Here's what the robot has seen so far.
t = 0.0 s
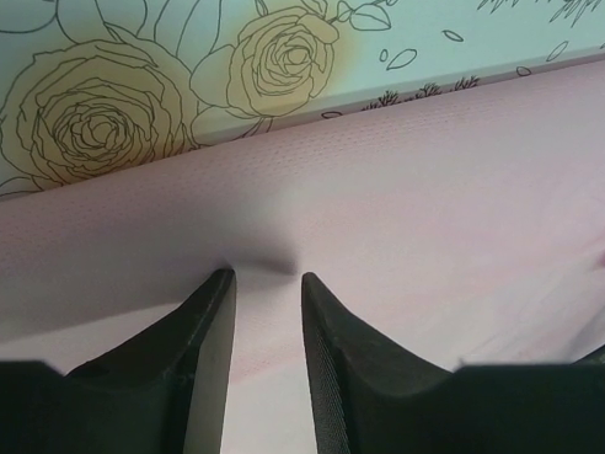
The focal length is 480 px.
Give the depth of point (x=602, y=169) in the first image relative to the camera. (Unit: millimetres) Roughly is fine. 194 millimeters
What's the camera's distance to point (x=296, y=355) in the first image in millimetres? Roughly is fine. 198 millimeters
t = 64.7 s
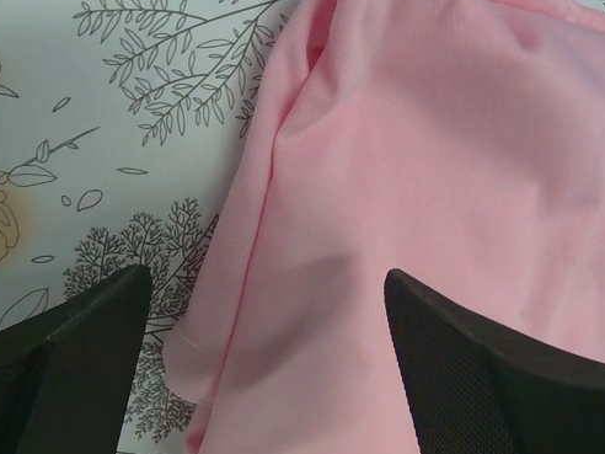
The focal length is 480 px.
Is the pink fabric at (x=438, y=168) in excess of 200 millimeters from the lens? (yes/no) no
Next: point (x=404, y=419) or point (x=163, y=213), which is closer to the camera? point (x=163, y=213)
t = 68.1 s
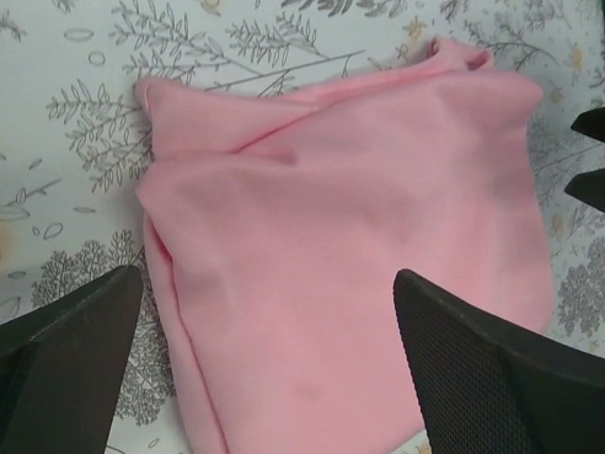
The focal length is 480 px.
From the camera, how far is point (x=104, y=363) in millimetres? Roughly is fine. 116 millimeters
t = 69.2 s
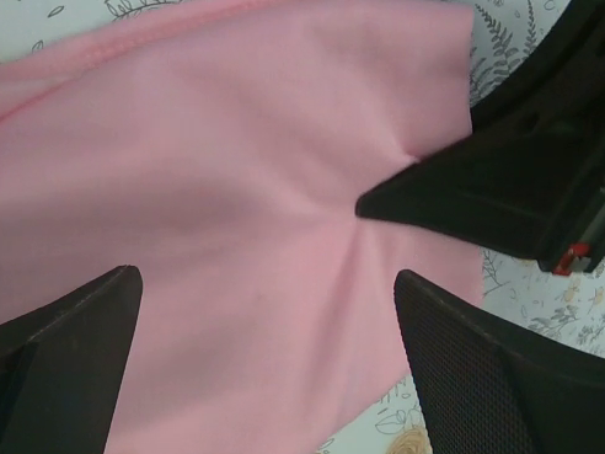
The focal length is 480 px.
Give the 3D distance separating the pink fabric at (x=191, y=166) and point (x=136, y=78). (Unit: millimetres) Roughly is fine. 36 millimeters
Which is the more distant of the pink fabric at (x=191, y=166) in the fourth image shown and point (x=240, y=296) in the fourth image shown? point (x=240, y=296) in the fourth image shown
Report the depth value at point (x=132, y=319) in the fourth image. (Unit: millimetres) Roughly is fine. 140 millimeters
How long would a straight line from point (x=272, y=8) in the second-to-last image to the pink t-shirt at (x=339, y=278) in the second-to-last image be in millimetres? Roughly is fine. 143 millimeters
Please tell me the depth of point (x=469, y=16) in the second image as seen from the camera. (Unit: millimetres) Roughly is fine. 140 millimeters
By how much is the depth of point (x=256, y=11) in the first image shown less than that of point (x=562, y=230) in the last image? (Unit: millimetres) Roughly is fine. 104 millimeters
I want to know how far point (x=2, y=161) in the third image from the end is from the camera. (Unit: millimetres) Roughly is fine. 125 millimeters
